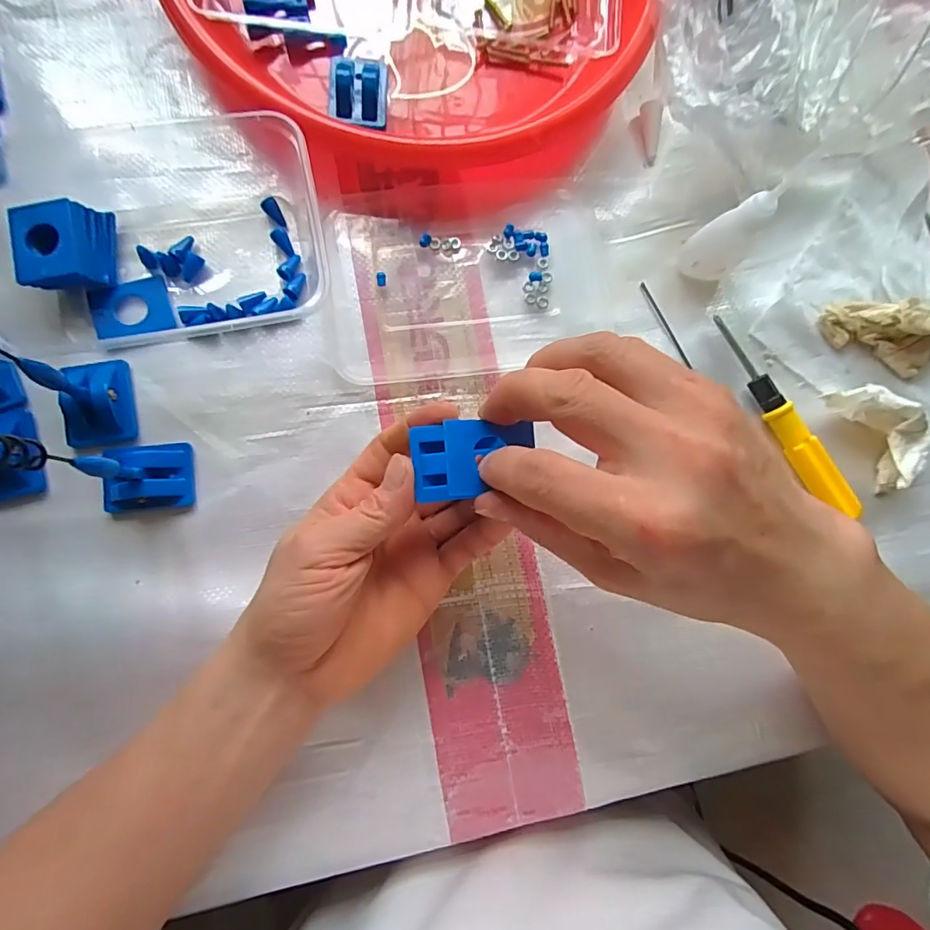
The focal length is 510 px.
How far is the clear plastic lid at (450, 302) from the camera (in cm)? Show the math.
Edge pixels: (329, 300), (609, 282)
Actual size across the line of sight: about 16.9 cm
Apparent size = sqrt((609 - 329)^2 + (300 - 282)^2) = 281 px
Depth = focal length * actual size / apparent size = 510 * 16.9 / 281 = 30.7 cm
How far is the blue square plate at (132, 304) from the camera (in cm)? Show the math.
Edge pixels: (91, 319), (170, 299)
Actual size across the line of sight: about 4.6 cm
Apparent size = sqrt((170 - 91)^2 + (319 - 299)^2) = 81 px
Depth = focal length * actual size / apparent size = 510 * 4.6 / 81 = 29.0 cm
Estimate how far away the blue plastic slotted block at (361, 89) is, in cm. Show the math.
Edge pixels: (357, 59), (358, 125)
Actual size across the line of sight: about 4.0 cm
Apparent size = sqrt((358 - 357)^2 + (125 - 59)^2) = 66 px
Depth = focal length * actual size / apparent size = 510 * 4.0 / 66 = 30.9 cm
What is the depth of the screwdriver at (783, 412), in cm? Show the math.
Edge pixels: (713, 315), (850, 517)
Actual size across the line of sight: about 14.8 cm
Apparent size = sqrt((850 - 713)^2 + (517 - 315)^2) = 244 px
Depth = focal length * actual size / apparent size = 510 * 14.8 / 244 = 30.9 cm
